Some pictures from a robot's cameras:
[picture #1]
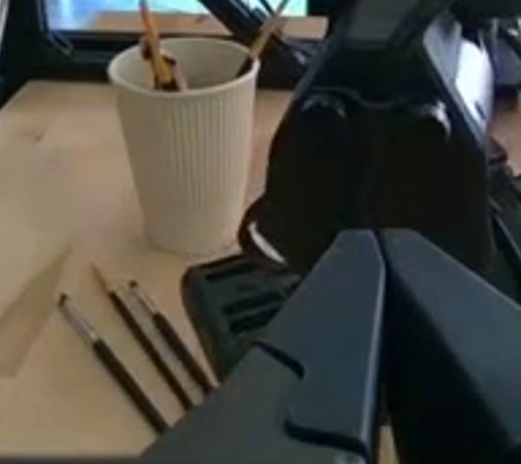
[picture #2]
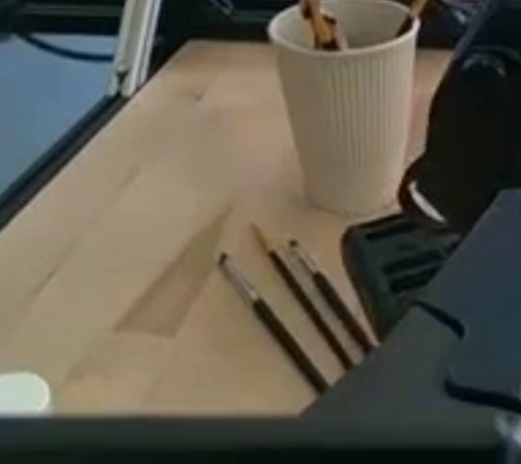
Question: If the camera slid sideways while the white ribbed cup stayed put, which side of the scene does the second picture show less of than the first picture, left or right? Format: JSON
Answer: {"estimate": "right"}

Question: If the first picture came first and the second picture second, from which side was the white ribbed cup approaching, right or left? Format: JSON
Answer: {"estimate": "left"}

